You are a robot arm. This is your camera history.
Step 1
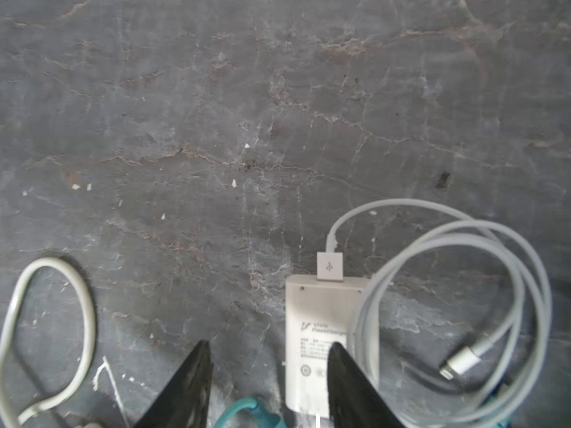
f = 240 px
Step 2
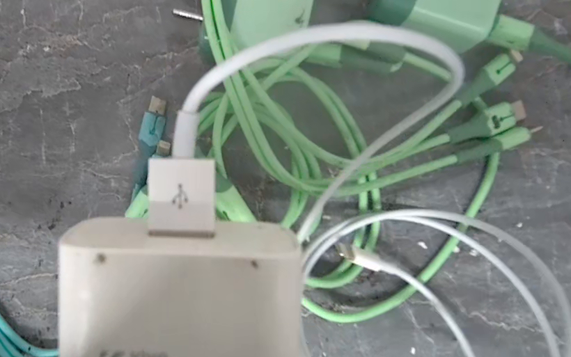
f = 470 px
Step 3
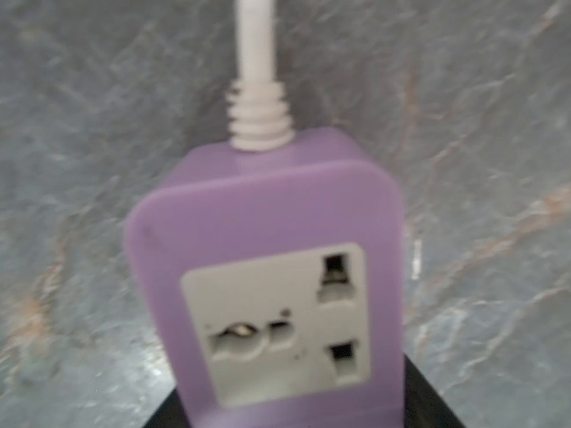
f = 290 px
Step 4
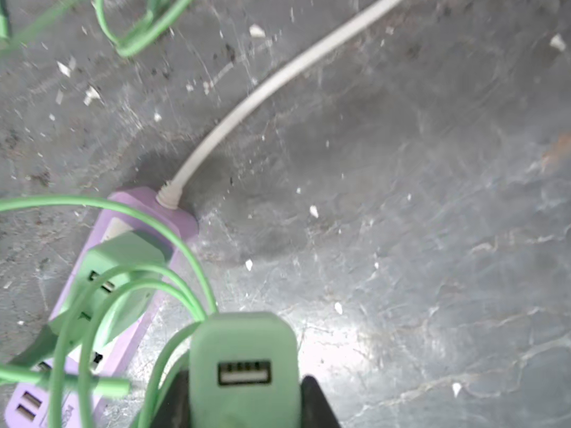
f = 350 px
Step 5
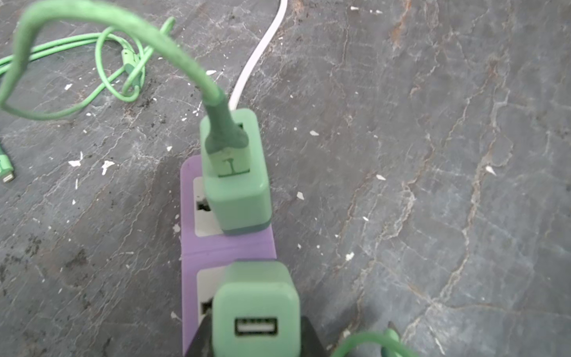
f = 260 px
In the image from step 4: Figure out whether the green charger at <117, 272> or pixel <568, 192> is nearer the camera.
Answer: The green charger at <117, 272>.
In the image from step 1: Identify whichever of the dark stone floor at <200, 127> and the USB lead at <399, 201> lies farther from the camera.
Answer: The dark stone floor.
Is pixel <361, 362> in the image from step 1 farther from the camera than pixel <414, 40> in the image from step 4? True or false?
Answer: False.
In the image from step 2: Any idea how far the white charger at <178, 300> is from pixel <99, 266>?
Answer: Approx. 1.5 centimetres.
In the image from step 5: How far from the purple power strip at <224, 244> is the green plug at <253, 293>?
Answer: Approx. 5.8 centimetres.
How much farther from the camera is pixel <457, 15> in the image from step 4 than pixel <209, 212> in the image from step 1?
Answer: 3.7 centimetres.
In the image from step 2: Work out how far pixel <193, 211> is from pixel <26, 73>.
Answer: Approx. 17.3 centimetres.
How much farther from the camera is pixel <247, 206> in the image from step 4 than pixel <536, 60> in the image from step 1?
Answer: 8.7 centimetres.
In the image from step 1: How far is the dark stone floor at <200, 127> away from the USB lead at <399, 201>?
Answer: Approx. 13.4 centimetres.
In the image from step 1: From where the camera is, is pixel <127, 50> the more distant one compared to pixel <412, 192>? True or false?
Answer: True.
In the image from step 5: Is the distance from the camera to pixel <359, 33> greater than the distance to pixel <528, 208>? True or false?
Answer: True.
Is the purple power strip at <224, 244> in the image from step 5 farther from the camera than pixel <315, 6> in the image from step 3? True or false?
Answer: True.
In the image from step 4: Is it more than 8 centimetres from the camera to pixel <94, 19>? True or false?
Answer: True.
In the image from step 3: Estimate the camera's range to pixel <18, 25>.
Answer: Approx. 6.5 centimetres.
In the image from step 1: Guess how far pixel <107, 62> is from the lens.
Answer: Approx. 18.3 centimetres.
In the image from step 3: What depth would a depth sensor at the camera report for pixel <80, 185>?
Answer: Approx. 7.9 centimetres.
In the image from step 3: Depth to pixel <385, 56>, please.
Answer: Approx. 6.7 centimetres.
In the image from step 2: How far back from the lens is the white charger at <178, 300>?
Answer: Approx. 8.2 centimetres.
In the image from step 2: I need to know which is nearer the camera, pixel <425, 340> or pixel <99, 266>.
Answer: Pixel <99, 266>.
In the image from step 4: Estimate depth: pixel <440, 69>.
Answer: Approx. 20.2 centimetres.
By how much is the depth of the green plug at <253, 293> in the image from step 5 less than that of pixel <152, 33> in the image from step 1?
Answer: 9.4 centimetres.
